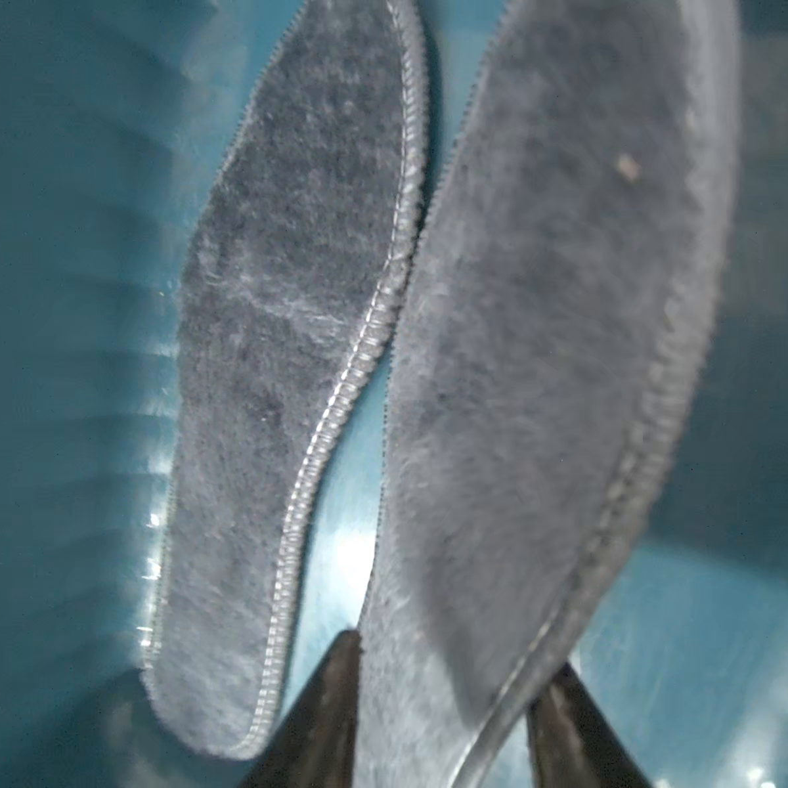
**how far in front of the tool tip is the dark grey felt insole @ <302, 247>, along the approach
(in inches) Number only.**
2.8

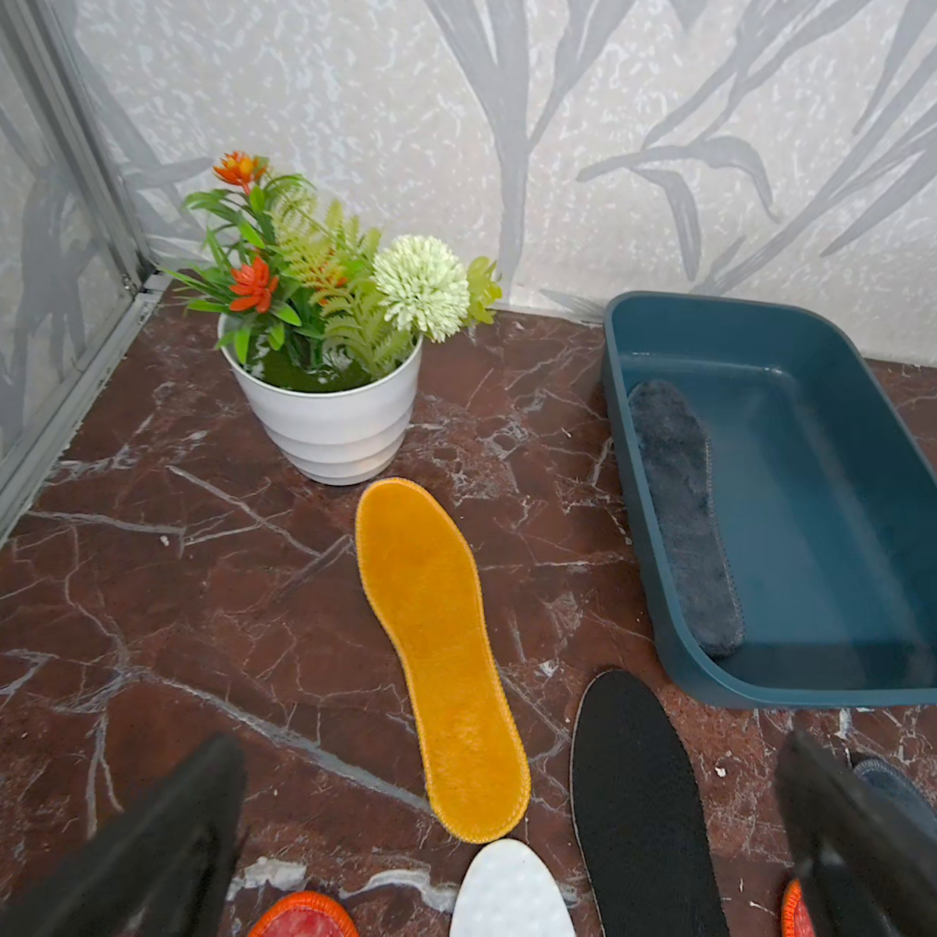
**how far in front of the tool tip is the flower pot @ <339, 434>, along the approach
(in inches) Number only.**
10.0

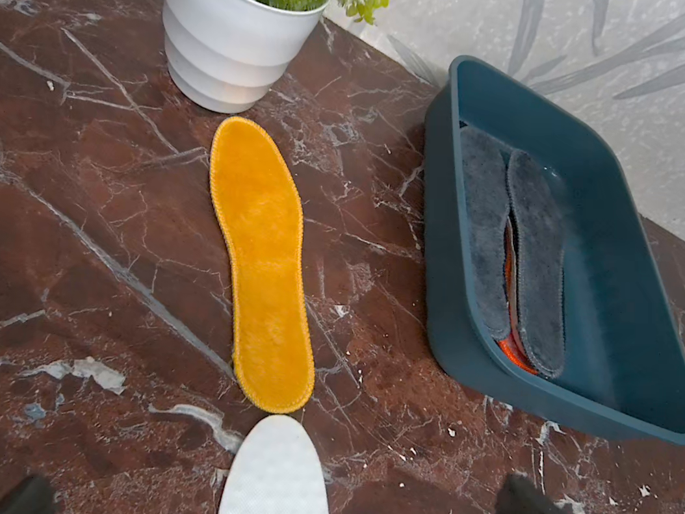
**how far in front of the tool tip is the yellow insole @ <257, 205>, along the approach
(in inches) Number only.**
10.7

